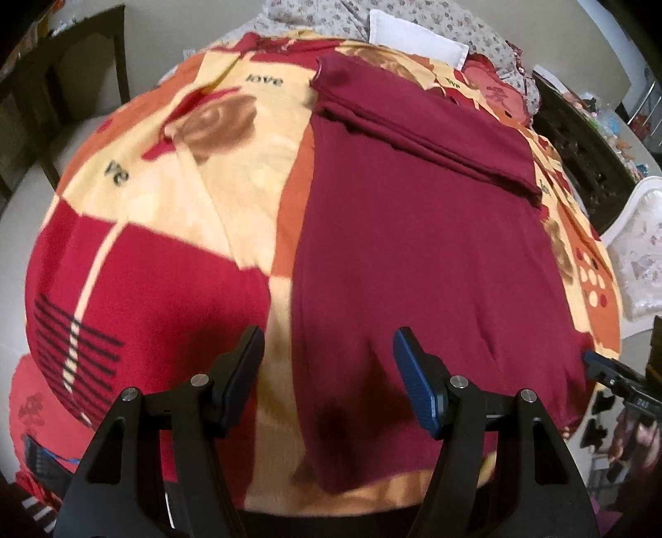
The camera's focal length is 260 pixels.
The camera sees the fuzzy fleece blanket seen at x=165, y=231 at a depth of 15 cm.
The fuzzy fleece blanket seen at x=165, y=231 and the surface at x=245, y=92 sit about 20 cm from each other.
The surface at x=484, y=283 and the surface at x=464, y=298 are 3 cm apart.
The scene depth at the surface at x=464, y=298 is 19 cm.
A string stretched from the surface at x=196, y=75 to the surface at x=257, y=90 would measure 13 cm.
The actual distance between the surface at x=227, y=262 and the surface at x=445, y=308 is close to 17 cm.
